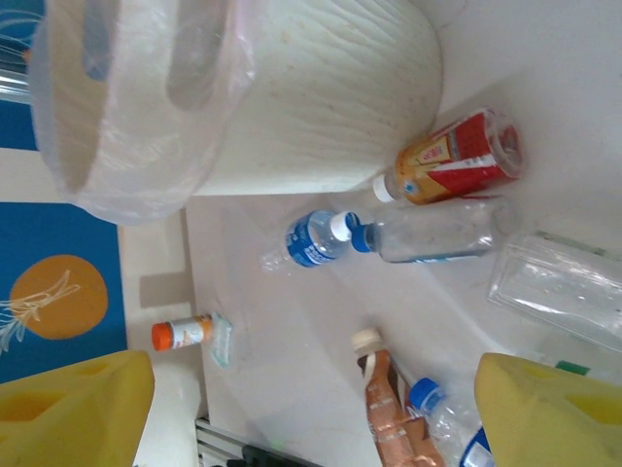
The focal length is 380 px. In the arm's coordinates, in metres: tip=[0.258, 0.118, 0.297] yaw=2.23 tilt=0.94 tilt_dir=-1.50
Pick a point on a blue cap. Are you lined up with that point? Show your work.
Blue cap: pixel (362, 238)
Where the gripper would land if lowered vertically: (579, 287)
Error right in the picture ≈ -0.198 m
Error up in the picture ≈ 0.027 m
Picture right, in the arm's axes = (cos(yaw), sin(yaw)) = (cos(2.23), sin(2.23)) = (-0.612, 0.790)
Picture up, in the arm's axes = (-sin(yaw), cos(yaw)) = (-0.790, -0.612)
Move = error right · picture right + error up · picture up = -0.198 · (-0.612, 0.790) + 0.027 · (-0.790, -0.612) = (0.100, -0.173) m
Goal = tip + move = (0.258, 0.118) + (0.100, -0.173) = (0.358, -0.055) m
Distance to move = √(0.100² + (-0.173)²) = 0.200 m
Lined up (within 0.02 m)? 0.200 ≥ 0.02, so no
